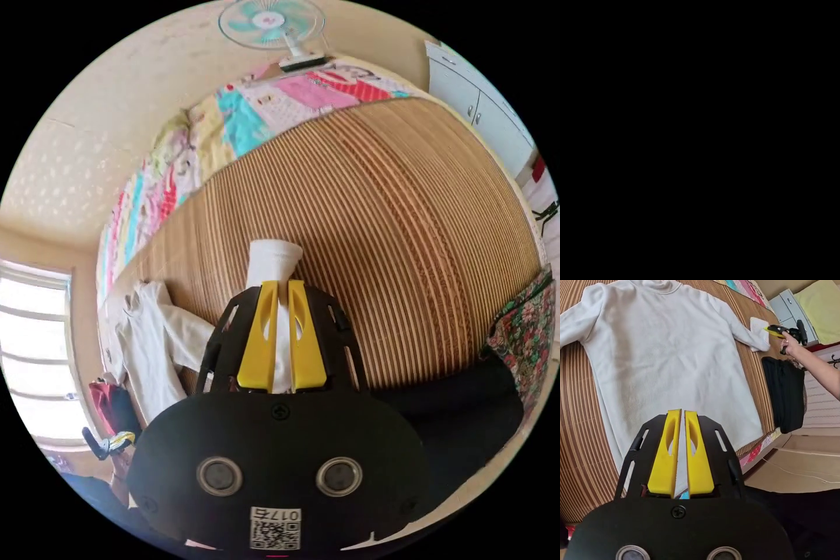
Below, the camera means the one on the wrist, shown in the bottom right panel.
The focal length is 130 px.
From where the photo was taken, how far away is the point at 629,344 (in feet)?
0.801

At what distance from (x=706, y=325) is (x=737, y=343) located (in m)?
0.168

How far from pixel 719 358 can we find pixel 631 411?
302 millimetres

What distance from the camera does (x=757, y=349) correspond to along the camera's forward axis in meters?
0.523

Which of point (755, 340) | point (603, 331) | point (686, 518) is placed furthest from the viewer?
point (755, 340)

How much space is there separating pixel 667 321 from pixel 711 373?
213mm

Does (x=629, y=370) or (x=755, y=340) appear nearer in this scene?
(x=629, y=370)

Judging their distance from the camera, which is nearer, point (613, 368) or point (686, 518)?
point (686, 518)

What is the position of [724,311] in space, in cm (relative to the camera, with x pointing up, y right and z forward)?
(42.2, 11.0, 38.3)

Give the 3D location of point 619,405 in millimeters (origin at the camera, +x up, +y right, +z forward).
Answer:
(29, -166, 227)

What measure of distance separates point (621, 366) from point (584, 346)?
11.5 cm

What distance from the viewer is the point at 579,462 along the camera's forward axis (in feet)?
0.616

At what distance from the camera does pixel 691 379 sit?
33.2 cm

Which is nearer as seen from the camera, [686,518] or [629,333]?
[686,518]

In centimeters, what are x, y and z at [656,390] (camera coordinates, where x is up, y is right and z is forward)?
(7.0, -10.4, 28.4)

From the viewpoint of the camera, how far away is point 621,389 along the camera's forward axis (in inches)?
9.00

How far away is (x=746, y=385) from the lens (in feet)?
1.350

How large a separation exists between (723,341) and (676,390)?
24.4 centimetres

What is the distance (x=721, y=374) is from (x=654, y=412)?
231 millimetres

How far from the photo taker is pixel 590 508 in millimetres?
187

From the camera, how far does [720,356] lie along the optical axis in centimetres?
37.2

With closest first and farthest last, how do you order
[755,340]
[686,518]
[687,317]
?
[686,518] → [687,317] → [755,340]

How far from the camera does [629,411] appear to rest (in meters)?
0.243
